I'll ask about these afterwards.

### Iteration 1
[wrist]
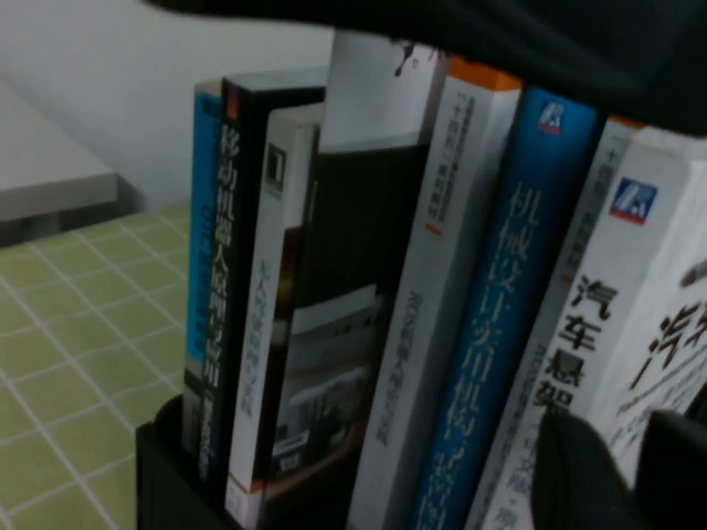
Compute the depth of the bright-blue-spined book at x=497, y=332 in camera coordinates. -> The bright-blue-spined book at x=497, y=332 sits about 198 mm away.

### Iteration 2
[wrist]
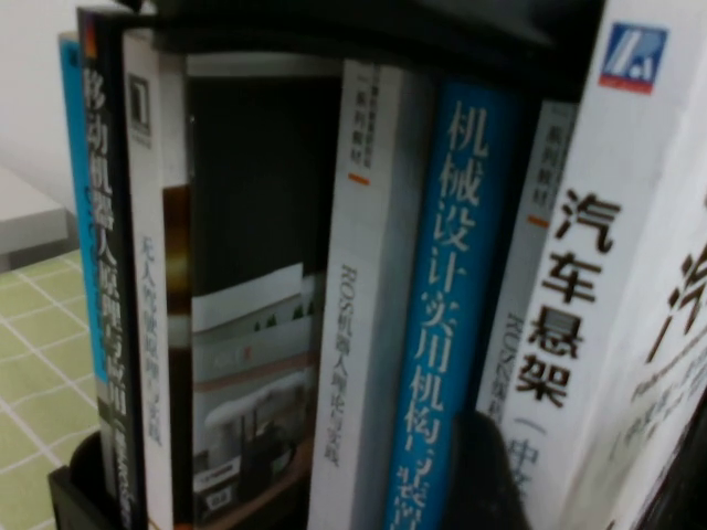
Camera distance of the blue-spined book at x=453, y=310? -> I'd estimate 157 mm.
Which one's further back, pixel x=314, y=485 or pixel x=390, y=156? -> Pixel x=314, y=485.
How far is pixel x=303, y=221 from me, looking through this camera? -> It's 168 mm away.
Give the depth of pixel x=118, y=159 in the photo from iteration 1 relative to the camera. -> About 805 mm.
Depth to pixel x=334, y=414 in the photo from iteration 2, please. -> It's roughly 186 mm from the lens.
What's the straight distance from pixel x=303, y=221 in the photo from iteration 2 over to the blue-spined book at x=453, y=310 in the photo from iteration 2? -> It's about 44 mm.
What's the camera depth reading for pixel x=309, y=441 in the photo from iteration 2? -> Depth: 214 mm.
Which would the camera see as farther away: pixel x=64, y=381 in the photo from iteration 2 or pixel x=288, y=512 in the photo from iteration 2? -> Pixel x=64, y=381 in the photo from iteration 2 lies farther out.
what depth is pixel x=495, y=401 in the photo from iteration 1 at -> Close to 210 mm.
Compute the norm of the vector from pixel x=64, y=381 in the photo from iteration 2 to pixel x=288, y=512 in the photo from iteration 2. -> Estimated: 260 mm.
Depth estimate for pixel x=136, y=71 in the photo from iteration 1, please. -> 727 mm, roughly.
